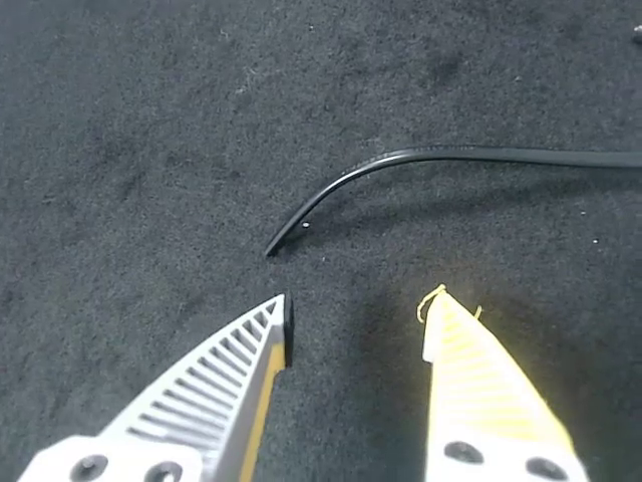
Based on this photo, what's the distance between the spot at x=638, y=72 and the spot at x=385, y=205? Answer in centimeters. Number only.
9.2
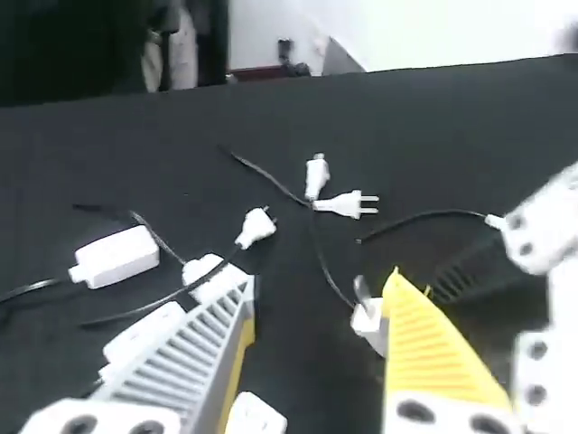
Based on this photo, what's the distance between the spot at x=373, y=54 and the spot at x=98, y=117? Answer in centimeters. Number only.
81.3
